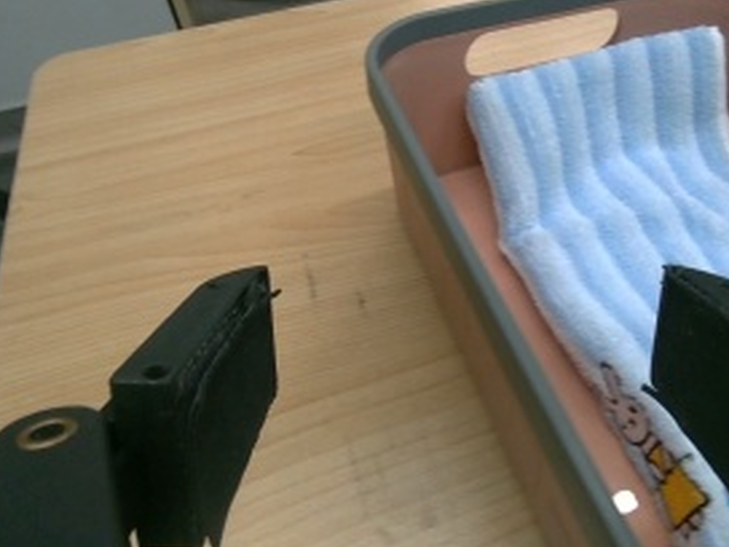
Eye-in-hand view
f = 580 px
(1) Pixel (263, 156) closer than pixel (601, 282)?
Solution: No
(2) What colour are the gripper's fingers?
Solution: Black
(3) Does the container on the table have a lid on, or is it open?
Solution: It is open at the top, with no lid on.
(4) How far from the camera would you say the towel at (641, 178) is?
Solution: 263 mm
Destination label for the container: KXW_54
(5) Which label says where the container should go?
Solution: The container should go to KXW_54.
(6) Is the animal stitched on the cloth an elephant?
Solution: No, the stitched animal has long upright ears like a rabbit.
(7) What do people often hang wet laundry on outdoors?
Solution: A clothesline
